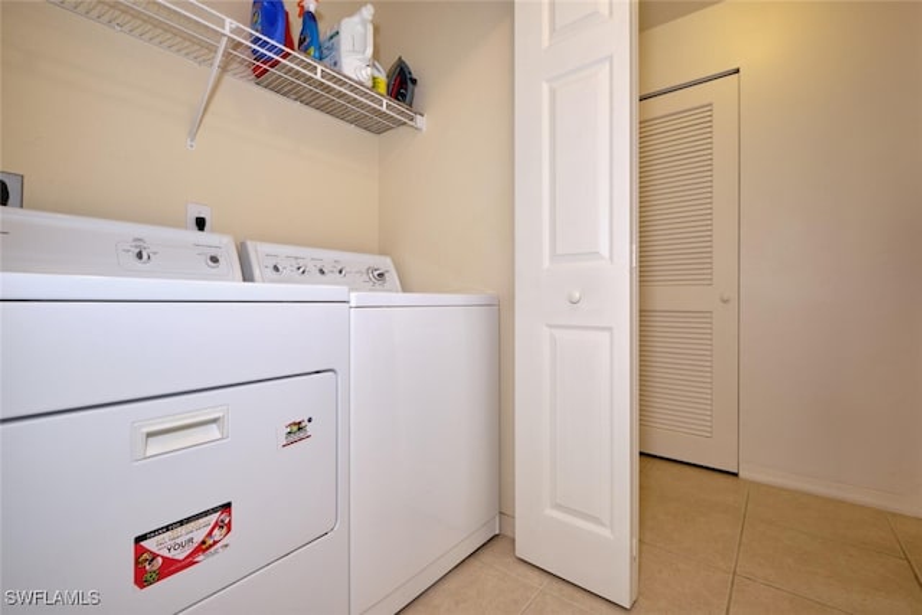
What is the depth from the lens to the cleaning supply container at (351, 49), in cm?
146.9
